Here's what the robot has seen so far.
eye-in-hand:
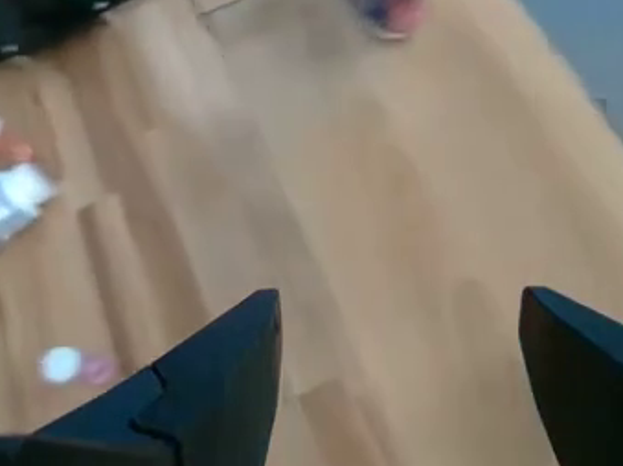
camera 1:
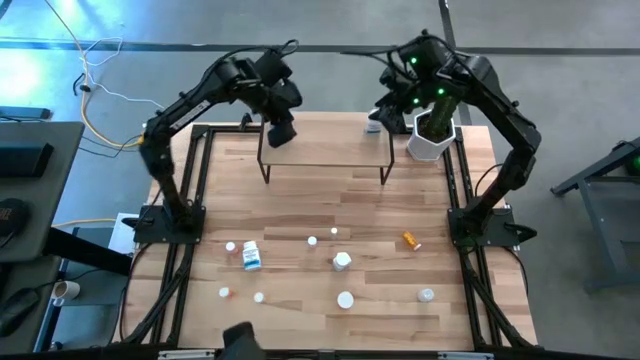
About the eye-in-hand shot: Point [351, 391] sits 47.6 centimetres from the camera.
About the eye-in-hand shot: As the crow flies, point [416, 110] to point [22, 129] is 44.3 centimetres.
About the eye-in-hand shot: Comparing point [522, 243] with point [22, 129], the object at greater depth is point [22, 129].
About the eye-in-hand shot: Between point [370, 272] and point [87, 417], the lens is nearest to point [87, 417].
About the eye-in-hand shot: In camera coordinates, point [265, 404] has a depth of 9.3 centimetres.
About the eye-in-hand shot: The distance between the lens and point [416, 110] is 37.8 centimetres.
